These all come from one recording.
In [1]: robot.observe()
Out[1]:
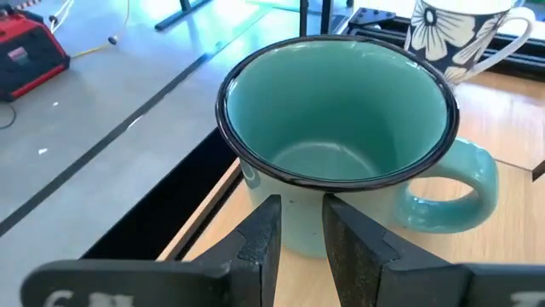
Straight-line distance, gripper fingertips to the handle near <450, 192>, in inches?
6.1
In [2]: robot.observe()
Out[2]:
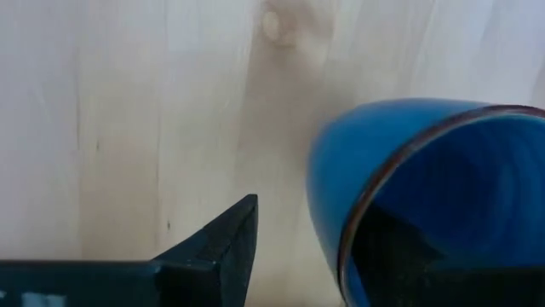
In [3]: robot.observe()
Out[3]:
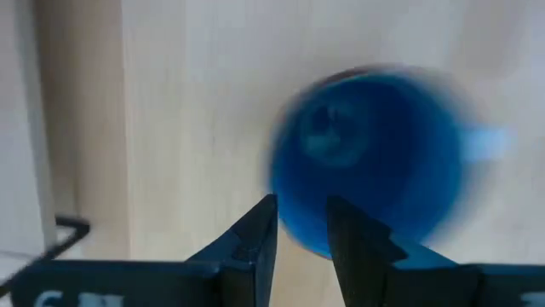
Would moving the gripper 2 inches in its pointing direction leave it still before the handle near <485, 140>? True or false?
True.
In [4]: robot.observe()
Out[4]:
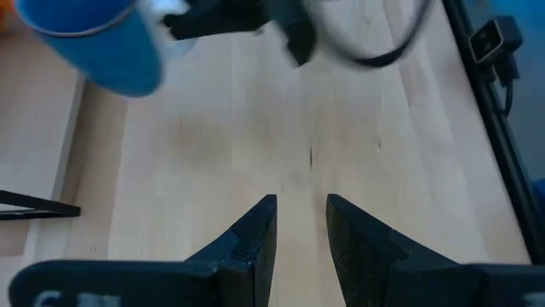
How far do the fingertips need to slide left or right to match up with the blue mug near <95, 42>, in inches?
left: 5.4
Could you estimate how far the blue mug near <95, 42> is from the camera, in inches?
7.5
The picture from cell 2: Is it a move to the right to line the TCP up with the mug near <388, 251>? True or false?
True.
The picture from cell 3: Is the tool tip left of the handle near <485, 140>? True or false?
True.
